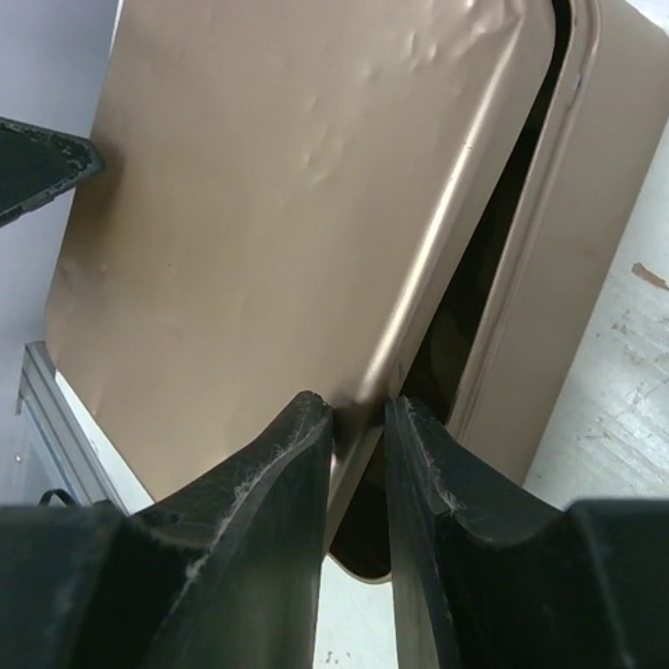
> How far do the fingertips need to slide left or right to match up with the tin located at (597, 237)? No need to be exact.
7 cm to the right
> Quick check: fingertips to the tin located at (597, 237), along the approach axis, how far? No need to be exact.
~5 cm
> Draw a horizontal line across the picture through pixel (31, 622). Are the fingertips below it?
no
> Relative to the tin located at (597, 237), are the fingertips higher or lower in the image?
lower
